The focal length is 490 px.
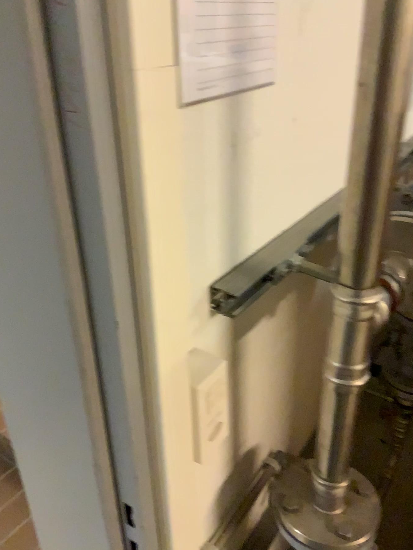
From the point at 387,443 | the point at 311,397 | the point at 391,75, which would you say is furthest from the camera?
the point at 387,443

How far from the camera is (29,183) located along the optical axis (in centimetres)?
48

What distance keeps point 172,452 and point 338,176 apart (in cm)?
60

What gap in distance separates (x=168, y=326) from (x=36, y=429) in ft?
0.93

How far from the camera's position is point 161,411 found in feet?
1.94

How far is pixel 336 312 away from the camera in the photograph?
0.62 m

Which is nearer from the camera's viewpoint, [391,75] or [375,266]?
[391,75]

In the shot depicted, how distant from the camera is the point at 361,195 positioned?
76cm

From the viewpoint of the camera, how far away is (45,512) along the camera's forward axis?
79 cm

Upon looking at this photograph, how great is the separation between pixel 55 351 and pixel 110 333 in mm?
88

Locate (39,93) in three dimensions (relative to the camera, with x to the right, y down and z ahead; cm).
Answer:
(-15, -16, 43)

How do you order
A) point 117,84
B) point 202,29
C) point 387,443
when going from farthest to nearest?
point 387,443, point 202,29, point 117,84

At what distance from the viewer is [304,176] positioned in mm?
889

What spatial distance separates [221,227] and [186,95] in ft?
0.71

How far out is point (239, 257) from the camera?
2.48ft

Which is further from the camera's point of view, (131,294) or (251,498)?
(251,498)

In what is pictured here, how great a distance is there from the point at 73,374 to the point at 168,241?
0.65 ft

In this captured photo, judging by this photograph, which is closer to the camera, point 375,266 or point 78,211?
point 78,211

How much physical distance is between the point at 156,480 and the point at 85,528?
174mm

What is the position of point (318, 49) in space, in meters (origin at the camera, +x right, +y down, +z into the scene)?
(0.19, -0.38, 0.82)

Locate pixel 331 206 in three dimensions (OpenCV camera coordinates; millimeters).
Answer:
(233, -127, 914)

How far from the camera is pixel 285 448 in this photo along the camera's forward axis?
1.21 meters

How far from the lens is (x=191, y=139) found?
574 millimetres
